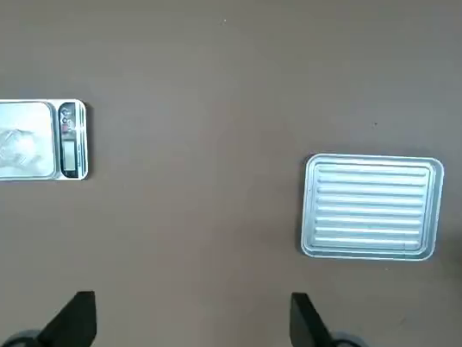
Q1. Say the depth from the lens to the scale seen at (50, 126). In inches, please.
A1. 24

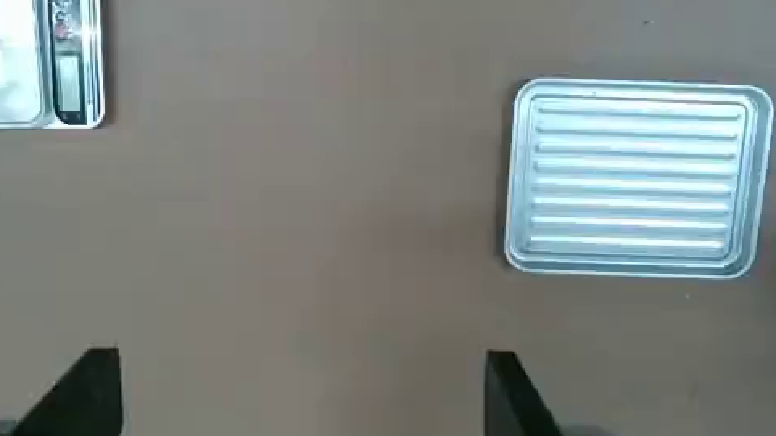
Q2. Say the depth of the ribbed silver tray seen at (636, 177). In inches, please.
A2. 25

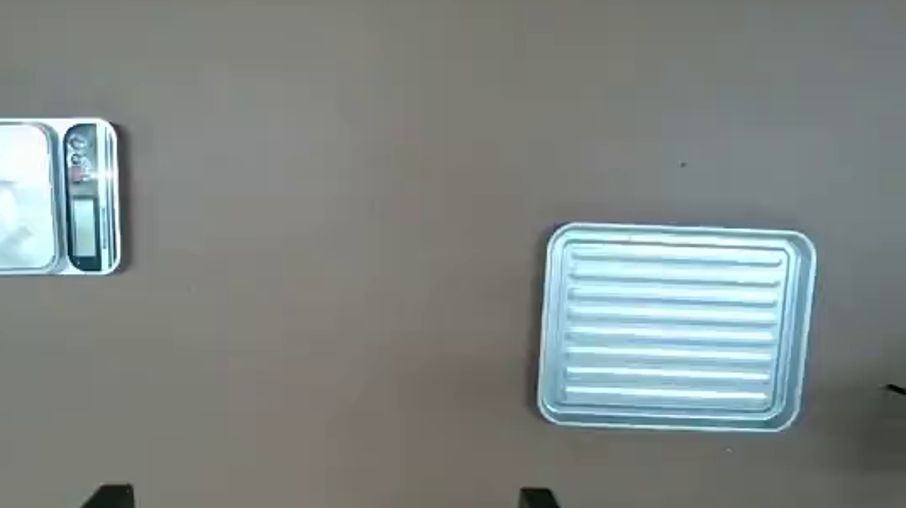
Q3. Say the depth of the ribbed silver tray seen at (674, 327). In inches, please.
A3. 25

